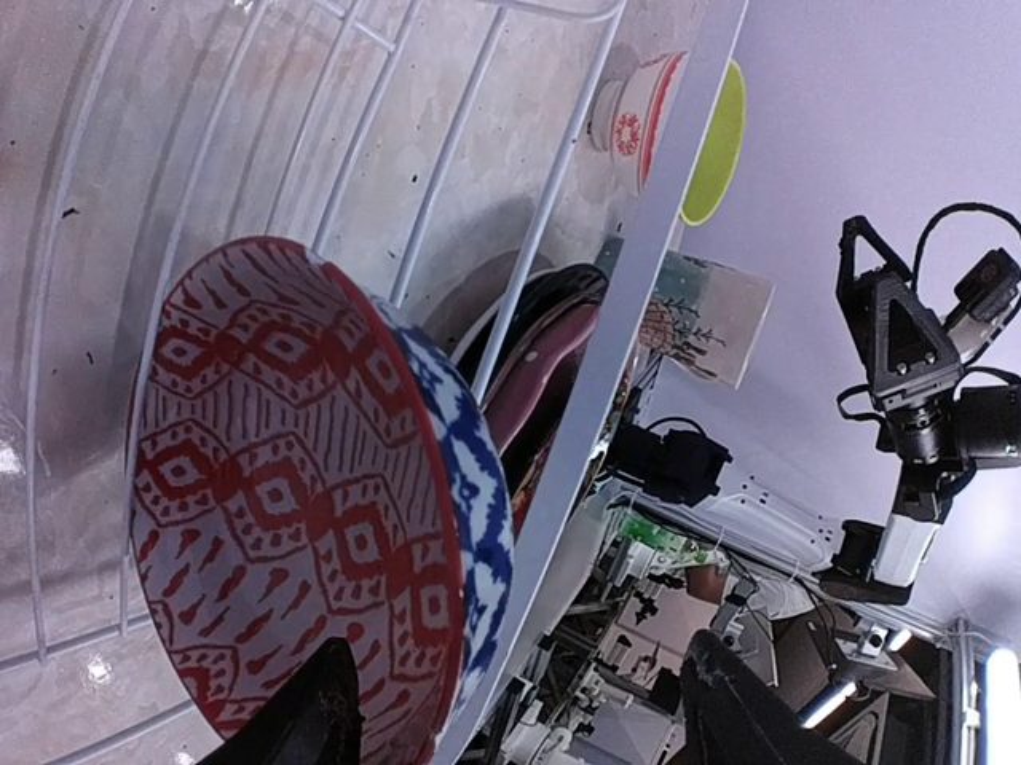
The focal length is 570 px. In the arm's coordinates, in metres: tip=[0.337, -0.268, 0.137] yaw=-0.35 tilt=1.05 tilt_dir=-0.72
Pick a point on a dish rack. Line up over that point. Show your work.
Dish rack: at (171, 235)
Where the gripper would land: (313, 536)
Error right in the image ≈ 0.030 m (measured in the arm's xy plane; from this camera angle, the point appears left of the landing spot)
Error up in the image ≈ 0.041 m
Image right, in the arm's axes = (cos(yaw), sin(yaw)) = (cos(-0.35), sin(-0.35)) = (0.939, -0.343)
Image up, in the arm's axes = (-sin(yaw), cos(yaw)) = (0.343, 0.939)
Move = error right × image right + error up × image up = 0.030 × (0.939, -0.343) + 0.041 × (0.343, 0.939) = (0.042, 0.028) m
New position = tip + move = (0.337, -0.268) + (0.042, 0.028) = (0.379, -0.240) m
Length of the move = √(0.042² + 0.028²) = 0.050 m
Lined up to begin with (within 0.02 m)? 0.050 ≥ 0.02, so no
